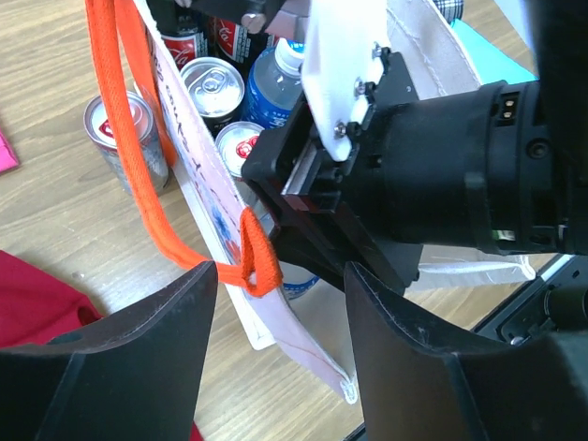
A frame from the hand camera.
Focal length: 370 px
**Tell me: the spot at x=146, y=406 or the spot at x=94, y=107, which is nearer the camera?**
Pretty sure it's the spot at x=146, y=406.

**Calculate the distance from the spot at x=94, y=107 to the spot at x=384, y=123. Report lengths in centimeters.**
~25.3 cm

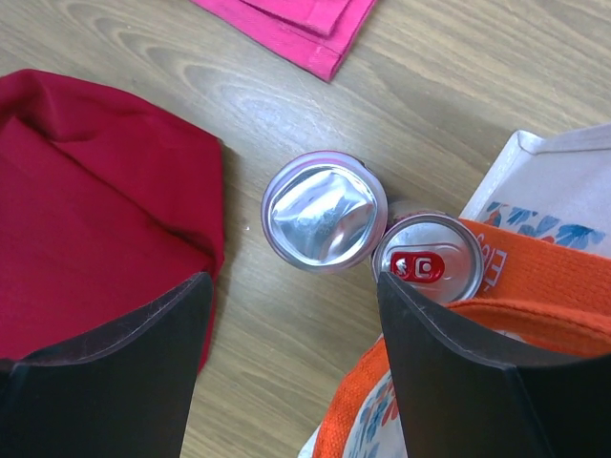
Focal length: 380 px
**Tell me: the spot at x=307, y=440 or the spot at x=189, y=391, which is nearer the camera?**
Pretty sure it's the spot at x=189, y=391.

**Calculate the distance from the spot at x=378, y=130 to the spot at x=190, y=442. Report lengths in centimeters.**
~33.8 cm

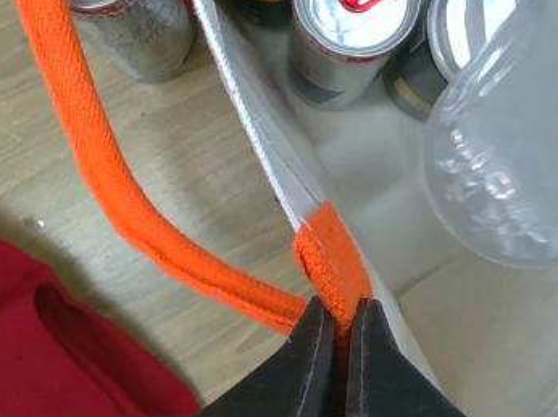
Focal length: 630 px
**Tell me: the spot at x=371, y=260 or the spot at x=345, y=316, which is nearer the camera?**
Pretty sure it's the spot at x=345, y=316.

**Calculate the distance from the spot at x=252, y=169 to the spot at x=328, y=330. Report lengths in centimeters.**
~27.2 cm

